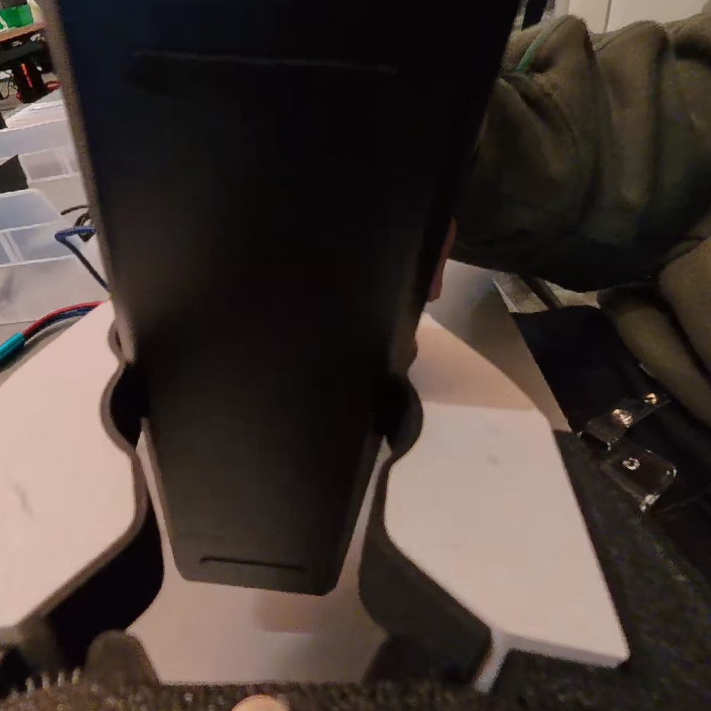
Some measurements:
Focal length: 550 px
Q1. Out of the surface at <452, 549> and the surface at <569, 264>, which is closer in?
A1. The closer one is the surface at <452, 549>.

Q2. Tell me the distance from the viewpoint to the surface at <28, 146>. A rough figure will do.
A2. 19 inches or so.

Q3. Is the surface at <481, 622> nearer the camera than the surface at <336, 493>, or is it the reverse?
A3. The surface at <481, 622> is closer to the camera.

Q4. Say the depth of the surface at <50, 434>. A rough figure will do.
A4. Around 3 inches.

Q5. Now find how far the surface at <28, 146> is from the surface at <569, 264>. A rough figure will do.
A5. approx 19 inches

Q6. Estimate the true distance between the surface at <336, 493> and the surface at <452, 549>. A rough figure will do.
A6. About 2 inches, straight-line.

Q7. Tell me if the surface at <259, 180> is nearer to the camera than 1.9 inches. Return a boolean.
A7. false

